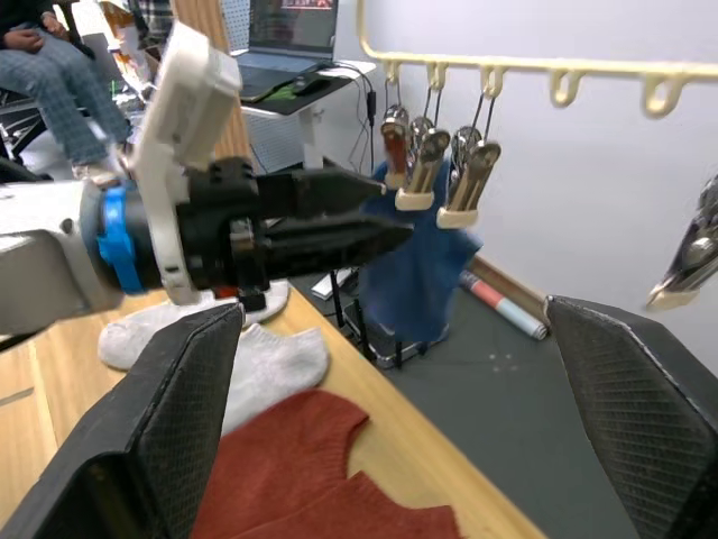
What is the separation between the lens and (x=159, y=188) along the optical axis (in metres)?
0.173

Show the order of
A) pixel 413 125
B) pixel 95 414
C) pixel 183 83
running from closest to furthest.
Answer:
pixel 95 414 → pixel 183 83 → pixel 413 125

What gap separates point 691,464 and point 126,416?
0.080 meters

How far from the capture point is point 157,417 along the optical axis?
6.2 cm

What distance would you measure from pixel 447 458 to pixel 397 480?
38 mm

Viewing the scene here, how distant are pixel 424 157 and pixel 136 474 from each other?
188mm

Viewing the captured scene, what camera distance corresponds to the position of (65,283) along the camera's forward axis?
0.181 m

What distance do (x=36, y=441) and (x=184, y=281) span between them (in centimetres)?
26.0

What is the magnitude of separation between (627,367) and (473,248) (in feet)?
0.712

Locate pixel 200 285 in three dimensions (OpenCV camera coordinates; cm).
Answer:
(-7.1, 0.9, 19.8)

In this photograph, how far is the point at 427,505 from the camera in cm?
27.8

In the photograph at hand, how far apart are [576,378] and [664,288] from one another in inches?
4.06

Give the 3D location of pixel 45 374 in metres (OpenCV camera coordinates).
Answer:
(-0.282, 0.098, 0.390)

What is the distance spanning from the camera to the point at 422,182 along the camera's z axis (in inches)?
8.93

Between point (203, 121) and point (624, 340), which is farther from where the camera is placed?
point (203, 121)

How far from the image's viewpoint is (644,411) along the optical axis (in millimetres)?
69

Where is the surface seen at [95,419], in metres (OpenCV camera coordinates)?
(-0.037, 0.022, 0.061)

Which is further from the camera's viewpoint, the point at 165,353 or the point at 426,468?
the point at 426,468

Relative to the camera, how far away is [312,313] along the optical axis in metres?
0.427

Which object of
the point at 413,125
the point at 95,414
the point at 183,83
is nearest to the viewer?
the point at 95,414

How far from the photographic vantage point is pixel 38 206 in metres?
0.174

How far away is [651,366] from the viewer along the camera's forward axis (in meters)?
0.068

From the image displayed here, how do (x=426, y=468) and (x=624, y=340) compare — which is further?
(x=426, y=468)
